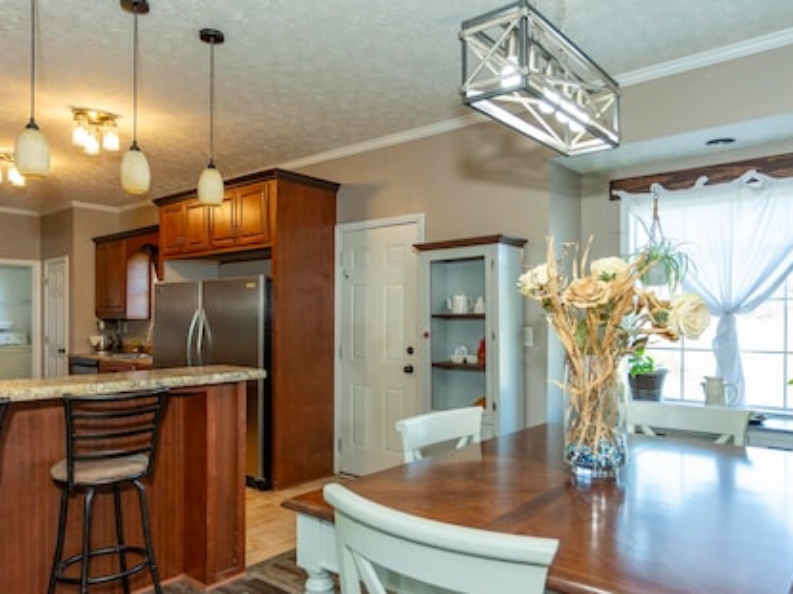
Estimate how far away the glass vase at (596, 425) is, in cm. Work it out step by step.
Edge pixels: (593, 356), (593, 481)
Actual size ≈ 35.1 cm
Size in pixels = 481 - 356 = 125 px
Focal length ≈ 580 px
Depth = focal length * actual size / size in pixels = 580 * 35.1 / 125 = 162.9 cm
